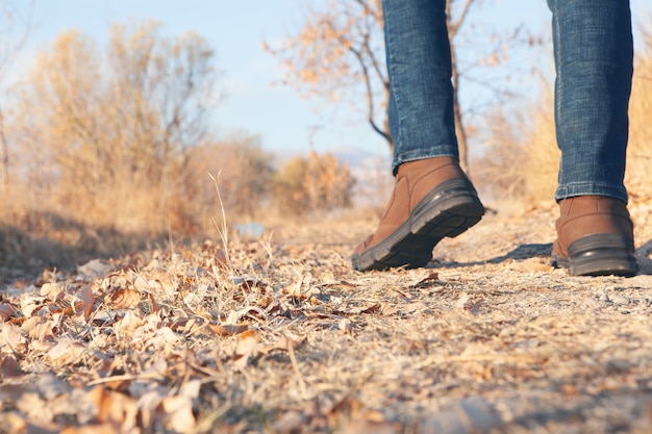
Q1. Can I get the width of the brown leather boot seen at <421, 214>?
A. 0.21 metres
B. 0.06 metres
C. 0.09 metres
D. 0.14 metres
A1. C.

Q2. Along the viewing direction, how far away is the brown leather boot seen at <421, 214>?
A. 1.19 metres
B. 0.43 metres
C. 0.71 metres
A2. A.

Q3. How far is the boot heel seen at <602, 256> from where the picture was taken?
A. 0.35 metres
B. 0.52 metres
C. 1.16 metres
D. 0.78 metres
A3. C.

